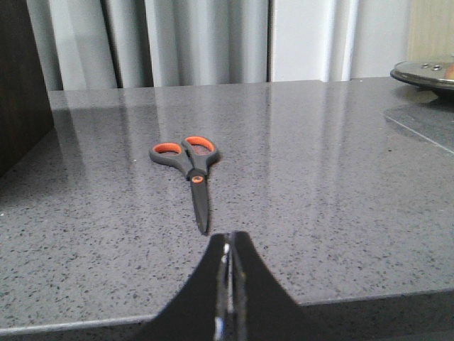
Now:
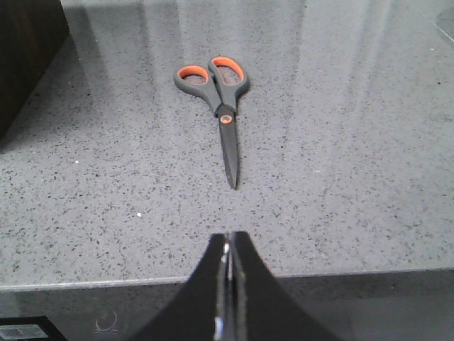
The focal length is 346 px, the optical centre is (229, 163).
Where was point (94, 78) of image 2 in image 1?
[73, 157]
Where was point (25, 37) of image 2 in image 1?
[11, 119]
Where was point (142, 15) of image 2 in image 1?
[123, 114]
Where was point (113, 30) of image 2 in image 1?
[95, 123]
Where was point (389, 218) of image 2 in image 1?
[358, 252]
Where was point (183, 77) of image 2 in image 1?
[158, 152]
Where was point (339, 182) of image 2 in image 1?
[307, 225]
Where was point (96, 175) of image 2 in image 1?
[64, 230]
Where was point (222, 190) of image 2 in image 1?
[192, 236]
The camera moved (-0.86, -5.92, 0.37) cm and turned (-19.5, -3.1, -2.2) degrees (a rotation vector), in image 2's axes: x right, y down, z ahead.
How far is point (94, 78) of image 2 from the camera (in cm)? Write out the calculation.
Same point in image 1: (73, 157)
Lens distortion: small
Without the rotation = (73, 157) rotated by (19.5, 3.1, 2.2) degrees = (88, 29)
Disparity in y = 29 − 78 = -49 px
Pixels from centre = 29 − 163 = -134 px
Depth = (focal length × move down − pixels from centre × move ahead) ÷ disparity = (346 × (-5.92) − (-134) × 0.37) ÷ (-49) = (-2048.32 − (-49.58)) ÷ (-49) = -1998.74 ÷ (-49) = 40.8 cm
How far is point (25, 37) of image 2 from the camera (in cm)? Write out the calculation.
Same point in image 1: (11, 119)
Lens distortion: small
Without the rotation = (11, 119) rotated by (19.5, 3.1, 2.2) degrees = (18, -17)
Disparity in y = -17 − 37 = -54 px
Pixels from centre = -17 − 163 = -180 px
Depth = (focal length × move down − pixels from centre × move ahead) ÷ disparity = (346 × (-5.92) − (-180) × 0.37) ÷ (-54) = (-2048.32 − (-66.6)) ÷ (-54) = -1981.72 ÷ (-54) = 36.7 cm
